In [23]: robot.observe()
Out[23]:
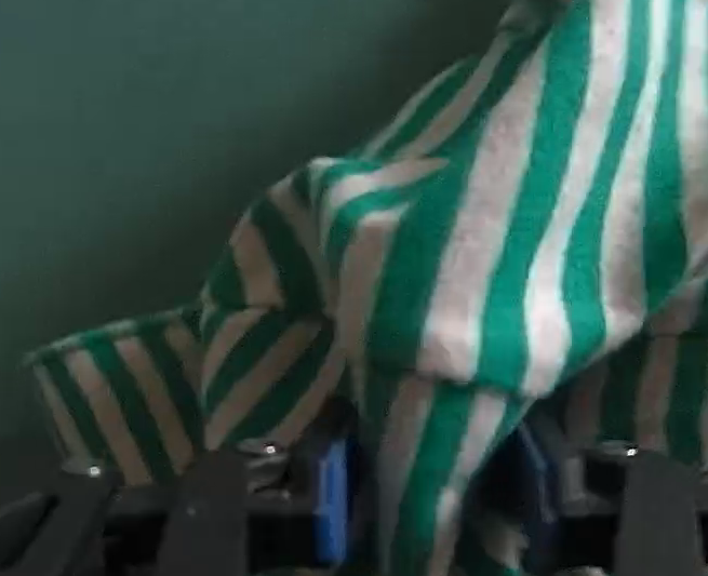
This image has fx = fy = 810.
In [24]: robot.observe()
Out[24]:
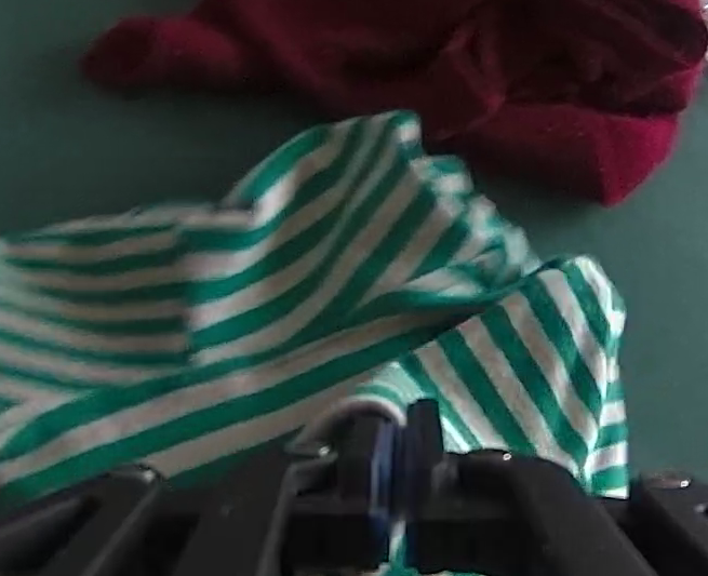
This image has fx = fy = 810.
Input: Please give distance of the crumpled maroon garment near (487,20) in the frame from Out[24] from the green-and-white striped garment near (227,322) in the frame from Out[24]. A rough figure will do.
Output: approximately 23 centimeters
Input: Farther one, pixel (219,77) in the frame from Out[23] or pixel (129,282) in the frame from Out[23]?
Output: pixel (219,77) in the frame from Out[23]
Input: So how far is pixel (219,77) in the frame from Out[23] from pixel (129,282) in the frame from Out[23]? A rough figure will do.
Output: approximately 10 centimeters
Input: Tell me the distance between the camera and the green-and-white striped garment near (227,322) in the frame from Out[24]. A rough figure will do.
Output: approximately 31 centimeters
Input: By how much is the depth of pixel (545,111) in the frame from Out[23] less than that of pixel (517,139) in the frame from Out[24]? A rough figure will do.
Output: 26 centimeters
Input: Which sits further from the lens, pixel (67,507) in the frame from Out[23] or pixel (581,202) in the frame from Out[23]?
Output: pixel (581,202) in the frame from Out[23]
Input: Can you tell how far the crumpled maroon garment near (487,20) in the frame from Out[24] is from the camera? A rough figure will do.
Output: approximately 42 centimeters
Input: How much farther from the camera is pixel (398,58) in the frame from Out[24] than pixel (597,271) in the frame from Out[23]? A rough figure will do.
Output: 27 centimeters
